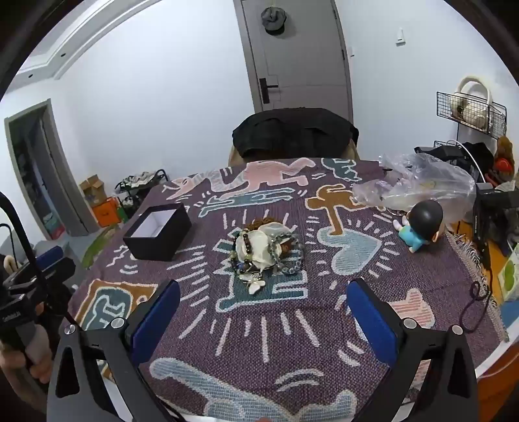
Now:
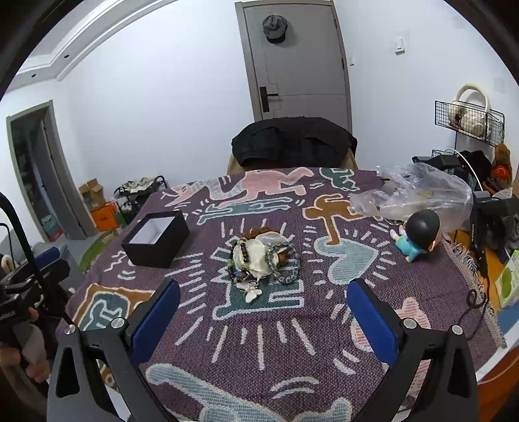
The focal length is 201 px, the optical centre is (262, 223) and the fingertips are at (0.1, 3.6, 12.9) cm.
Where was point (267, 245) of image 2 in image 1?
[270, 236]
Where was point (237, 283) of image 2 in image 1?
[240, 274]
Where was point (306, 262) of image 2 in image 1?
[310, 252]
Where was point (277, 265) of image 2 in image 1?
[281, 256]
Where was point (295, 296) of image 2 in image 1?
[298, 287]
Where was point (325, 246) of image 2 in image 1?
[328, 236]
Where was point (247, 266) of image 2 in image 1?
[250, 257]
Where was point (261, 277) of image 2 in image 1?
[264, 268]
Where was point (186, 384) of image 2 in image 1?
[189, 378]
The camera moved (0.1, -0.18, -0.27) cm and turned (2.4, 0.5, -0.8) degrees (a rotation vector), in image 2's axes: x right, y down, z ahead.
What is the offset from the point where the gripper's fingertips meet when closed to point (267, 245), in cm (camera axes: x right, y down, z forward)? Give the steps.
Same point in image 1: (270, 236)
Lens distortion: small
Corrected for the turn = (270, 236) rotated by (-2.4, -0.5, 0.8) degrees = (268, 245)
Shift in x = 268 − 267 = 1 px, too small to triangulate
Depth by eye ≈ 31.6 cm
Right of the camera = (x − centre x) × depth ÷ focal length = (267 − 262) × 31.6 ÷ 201 = 0.8 cm
Down from the camera = (y − centre y) × depth ÷ focal length = (245 − 223) × 31.6 ÷ 201 = 3.5 cm
From the fingertips = (right, down, depth) − fingertips = (0.8, 3.5, 31.6) − (0.1, 3.6, 12.9) = (0.7, -0.1, 18.7) cm
Between the fingers? no
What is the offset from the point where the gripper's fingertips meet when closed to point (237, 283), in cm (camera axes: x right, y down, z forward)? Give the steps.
Same point in image 1: (240, 274)
Lens distortion: small
Corrected for the turn = (240, 274) rotated by (-2.4, -0.5, 0.8) degrees = (237, 283)
Shift in x = 237 − 237 = 0 px, too small to triangulate
Depth by eye ≈ 28.6 cm
Right of the camera ≈ -3.7 cm
Down from the camera ≈ 8.8 cm
From the fingertips = (right, down, depth) − fingertips = (-3.7, 8.8, 28.6) − (0.1, 3.6, 12.9) = (-3.8, 5.2, 15.7) cm
Between the fingers? no
